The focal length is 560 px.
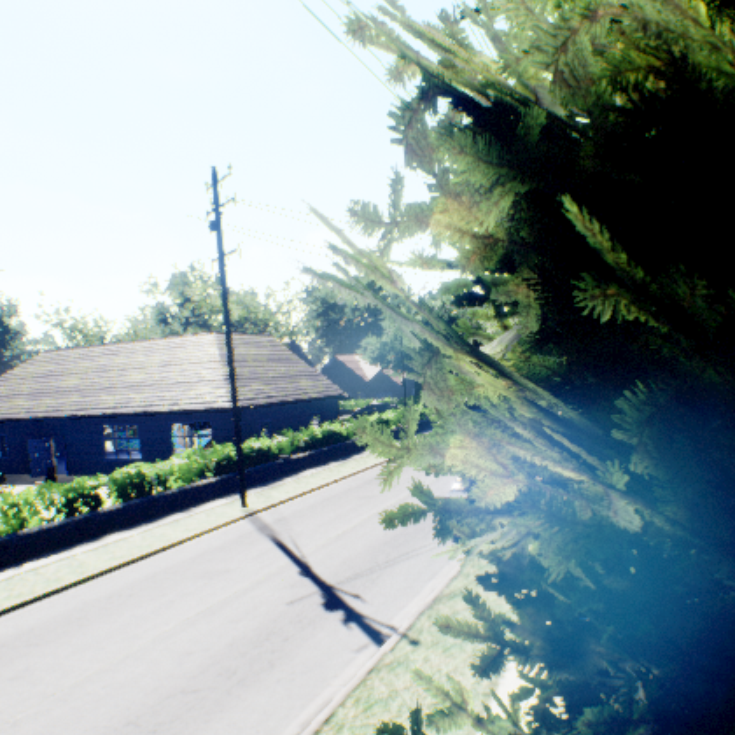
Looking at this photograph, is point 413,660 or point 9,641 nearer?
point 413,660

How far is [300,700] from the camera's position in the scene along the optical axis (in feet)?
25.5

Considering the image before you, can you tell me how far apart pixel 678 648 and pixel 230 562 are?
47.4 feet

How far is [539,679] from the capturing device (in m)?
2.68

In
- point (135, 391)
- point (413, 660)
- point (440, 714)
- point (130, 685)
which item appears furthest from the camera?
point (135, 391)

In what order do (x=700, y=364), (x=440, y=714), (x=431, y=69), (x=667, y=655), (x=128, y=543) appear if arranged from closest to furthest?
(x=700, y=364), (x=431, y=69), (x=667, y=655), (x=440, y=714), (x=128, y=543)

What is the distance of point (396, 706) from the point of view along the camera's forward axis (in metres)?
7.15

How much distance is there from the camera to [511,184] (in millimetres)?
985

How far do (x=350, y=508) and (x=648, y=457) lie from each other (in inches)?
752

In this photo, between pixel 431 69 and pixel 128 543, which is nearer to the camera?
pixel 431 69

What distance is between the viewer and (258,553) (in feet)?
49.4

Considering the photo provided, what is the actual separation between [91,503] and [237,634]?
11066mm

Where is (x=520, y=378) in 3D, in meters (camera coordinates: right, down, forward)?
(0.35, 0.03, 1.25)

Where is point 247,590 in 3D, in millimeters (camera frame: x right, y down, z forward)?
(-2574, 4951, 12367)

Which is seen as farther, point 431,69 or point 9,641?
point 9,641

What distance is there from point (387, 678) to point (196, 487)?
1594 cm

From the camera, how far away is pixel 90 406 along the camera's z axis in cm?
3370

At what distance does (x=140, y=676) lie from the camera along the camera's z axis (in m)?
9.05

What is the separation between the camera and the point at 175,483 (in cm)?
2352

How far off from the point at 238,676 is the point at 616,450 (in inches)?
364

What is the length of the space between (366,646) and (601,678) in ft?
26.9

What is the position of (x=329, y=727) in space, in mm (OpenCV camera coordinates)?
(-460, 4588, 6895)

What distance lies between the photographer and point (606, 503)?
75 centimetres
